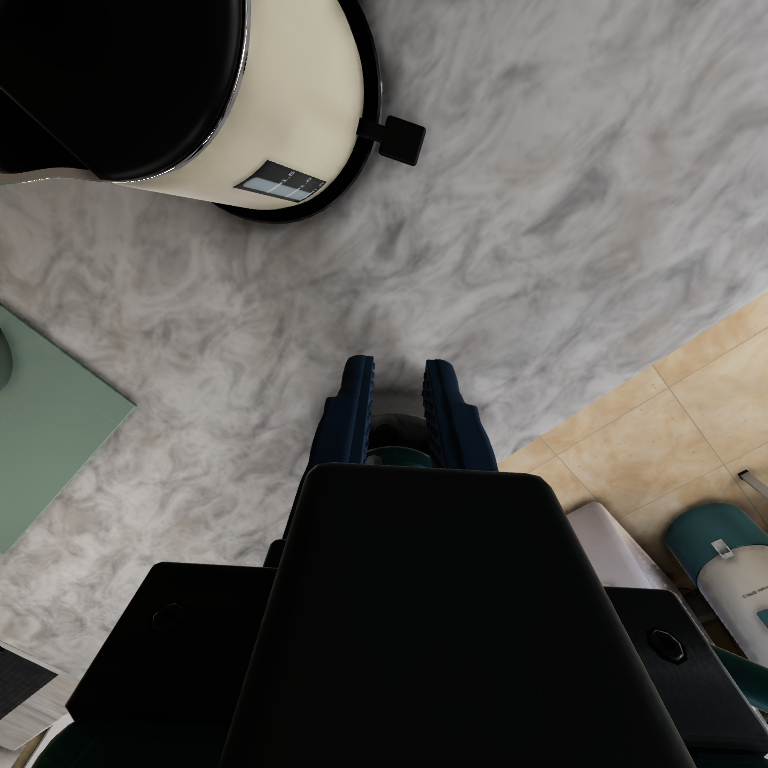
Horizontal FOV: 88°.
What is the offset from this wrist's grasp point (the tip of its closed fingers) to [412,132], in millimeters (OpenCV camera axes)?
(14, -178, 116)

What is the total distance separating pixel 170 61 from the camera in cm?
12.7

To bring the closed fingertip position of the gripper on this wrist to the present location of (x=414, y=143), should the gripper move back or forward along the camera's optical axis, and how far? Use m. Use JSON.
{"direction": "forward", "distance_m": 0.119}

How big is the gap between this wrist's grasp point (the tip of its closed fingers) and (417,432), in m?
0.234

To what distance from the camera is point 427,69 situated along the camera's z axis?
301 millimetres

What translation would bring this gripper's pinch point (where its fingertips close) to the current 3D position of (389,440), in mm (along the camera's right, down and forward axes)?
(-1, 59, 218)

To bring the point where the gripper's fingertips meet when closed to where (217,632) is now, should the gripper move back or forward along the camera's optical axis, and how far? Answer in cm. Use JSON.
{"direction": "back", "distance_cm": 11.7}

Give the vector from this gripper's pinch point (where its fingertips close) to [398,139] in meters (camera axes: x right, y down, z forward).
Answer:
(0.004, -0.174, 0.119)

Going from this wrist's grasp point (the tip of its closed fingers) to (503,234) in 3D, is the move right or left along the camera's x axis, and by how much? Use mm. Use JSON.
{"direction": "right", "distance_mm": 100}

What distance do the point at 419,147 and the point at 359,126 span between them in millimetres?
46

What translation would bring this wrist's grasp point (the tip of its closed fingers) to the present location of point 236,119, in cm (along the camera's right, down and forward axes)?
(-6.2, -9.7, -1.8)

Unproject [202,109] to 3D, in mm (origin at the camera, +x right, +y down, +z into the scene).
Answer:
(-62, -94, 135)

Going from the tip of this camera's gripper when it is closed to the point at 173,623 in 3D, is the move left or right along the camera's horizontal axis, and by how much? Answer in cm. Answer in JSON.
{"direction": "left", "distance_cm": 3.4}

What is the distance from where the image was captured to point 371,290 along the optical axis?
1.245 feet

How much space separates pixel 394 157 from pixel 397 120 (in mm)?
23

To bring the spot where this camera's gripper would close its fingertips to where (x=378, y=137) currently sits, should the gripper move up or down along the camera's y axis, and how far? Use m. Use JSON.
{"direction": "up", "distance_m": 0.176}

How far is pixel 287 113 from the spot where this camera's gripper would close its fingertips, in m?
0.130

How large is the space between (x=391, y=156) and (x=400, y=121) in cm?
2.3

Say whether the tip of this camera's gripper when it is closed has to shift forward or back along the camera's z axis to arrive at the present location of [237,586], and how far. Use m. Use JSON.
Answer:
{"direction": "back", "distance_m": 0.111}

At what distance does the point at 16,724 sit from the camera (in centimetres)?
106.7
